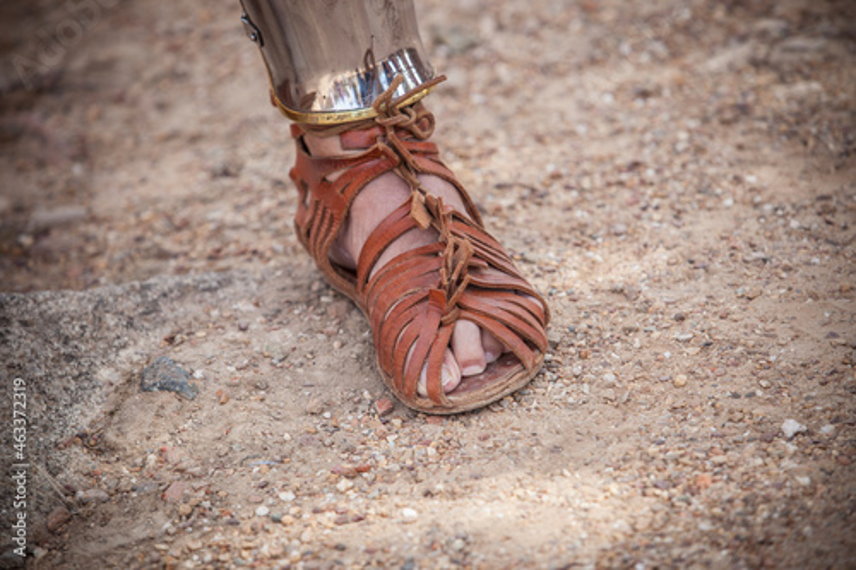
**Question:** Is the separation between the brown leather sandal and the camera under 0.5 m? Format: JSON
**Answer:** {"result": false}

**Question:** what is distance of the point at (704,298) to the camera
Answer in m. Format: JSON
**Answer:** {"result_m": 0.709}

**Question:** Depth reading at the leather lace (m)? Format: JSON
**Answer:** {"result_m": 0.675}

